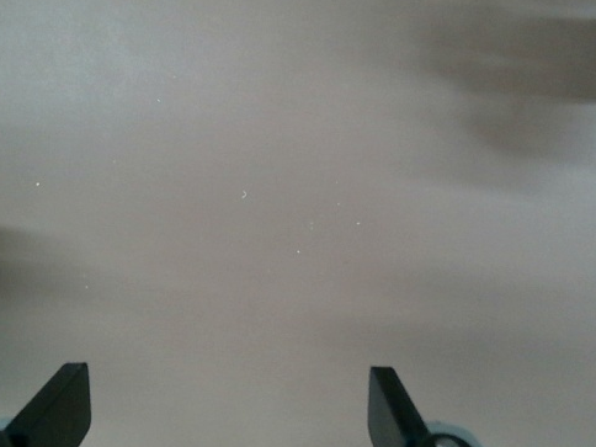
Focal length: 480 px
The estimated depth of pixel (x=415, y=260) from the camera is 62cm.
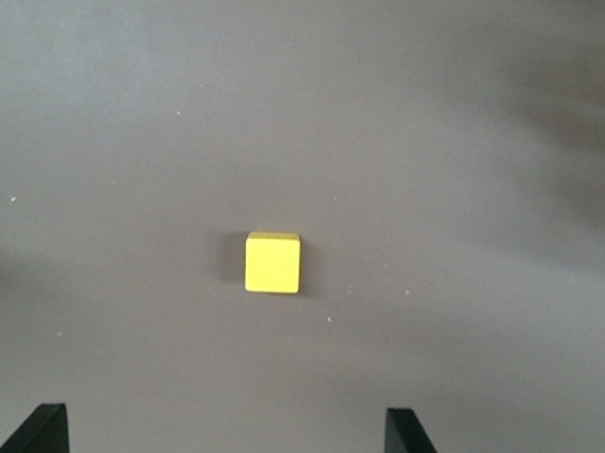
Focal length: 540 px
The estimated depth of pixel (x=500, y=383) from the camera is 57cm.
